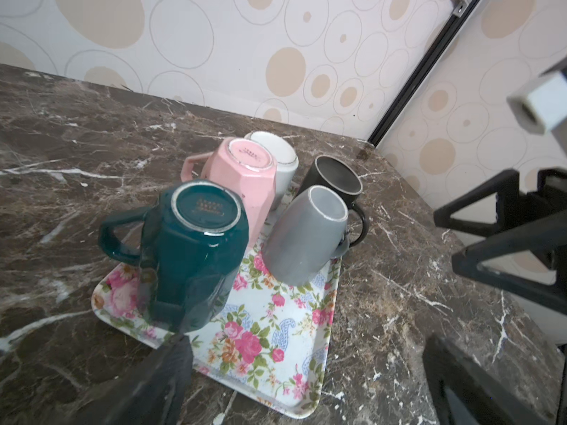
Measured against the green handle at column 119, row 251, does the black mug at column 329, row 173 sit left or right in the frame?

right

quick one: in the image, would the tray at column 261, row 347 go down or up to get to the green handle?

up

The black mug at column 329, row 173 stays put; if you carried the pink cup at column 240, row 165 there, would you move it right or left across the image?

right

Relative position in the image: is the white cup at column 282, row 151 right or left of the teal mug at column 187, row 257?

right

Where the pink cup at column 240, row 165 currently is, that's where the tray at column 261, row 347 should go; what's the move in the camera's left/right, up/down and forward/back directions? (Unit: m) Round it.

left 0.02 meters; up 0.16 meters; back 0.02 meters

